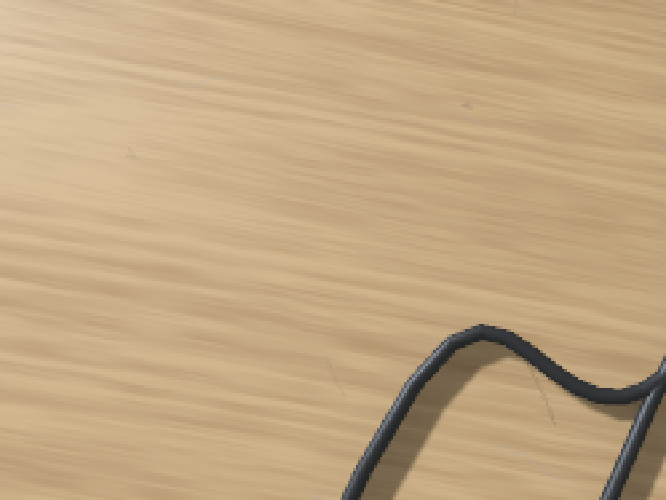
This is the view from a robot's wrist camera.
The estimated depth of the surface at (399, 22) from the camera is 16.8 centimeters.
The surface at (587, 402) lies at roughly 14.3 centimeters from the camera.
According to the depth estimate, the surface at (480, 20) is 16.4 centimeters from the camera.
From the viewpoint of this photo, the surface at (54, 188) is 17.4 centimeters away.
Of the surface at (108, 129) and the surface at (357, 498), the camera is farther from the surface at (108, 129).
